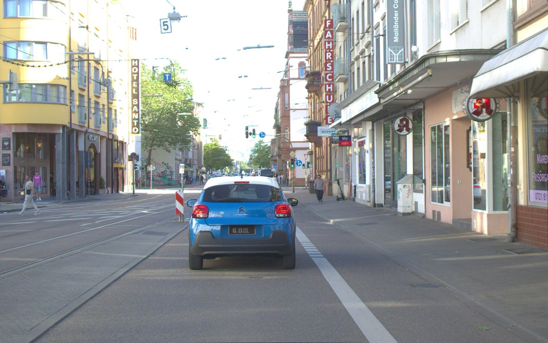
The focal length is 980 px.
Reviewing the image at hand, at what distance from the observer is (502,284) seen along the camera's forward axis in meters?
13.2

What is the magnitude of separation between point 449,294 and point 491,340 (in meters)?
3.56

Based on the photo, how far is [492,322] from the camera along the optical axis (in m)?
10.1

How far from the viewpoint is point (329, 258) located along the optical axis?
18100mm

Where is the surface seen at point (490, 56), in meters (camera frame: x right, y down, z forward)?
(4.25, -2.15, 19.03)

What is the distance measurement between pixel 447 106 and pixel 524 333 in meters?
17.8

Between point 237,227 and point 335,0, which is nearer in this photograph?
point 237,227

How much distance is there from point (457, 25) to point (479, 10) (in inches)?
104

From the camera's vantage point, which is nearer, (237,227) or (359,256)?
(237,227)

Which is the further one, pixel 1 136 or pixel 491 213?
pixel 1 136

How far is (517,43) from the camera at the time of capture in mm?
18932

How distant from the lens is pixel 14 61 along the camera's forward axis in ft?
169

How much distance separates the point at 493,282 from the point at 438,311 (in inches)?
107

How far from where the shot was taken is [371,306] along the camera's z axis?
453 inches

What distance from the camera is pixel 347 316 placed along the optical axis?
10.5 m

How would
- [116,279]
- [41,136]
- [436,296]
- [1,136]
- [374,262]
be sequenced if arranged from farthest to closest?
[41,136] > [1,136] > [374,262] > [116,279] > [436,296]

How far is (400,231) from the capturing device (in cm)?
2552

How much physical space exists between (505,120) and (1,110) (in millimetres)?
47795

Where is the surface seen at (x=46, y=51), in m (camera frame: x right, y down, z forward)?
(-14.71, -7.57, 63.81)

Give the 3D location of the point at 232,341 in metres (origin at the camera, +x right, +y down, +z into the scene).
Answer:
(-0.36, 1.57, 8.94)

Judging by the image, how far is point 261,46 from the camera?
173 feet

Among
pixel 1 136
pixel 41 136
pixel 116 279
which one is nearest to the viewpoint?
pixel 116 279

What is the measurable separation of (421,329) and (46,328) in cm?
370
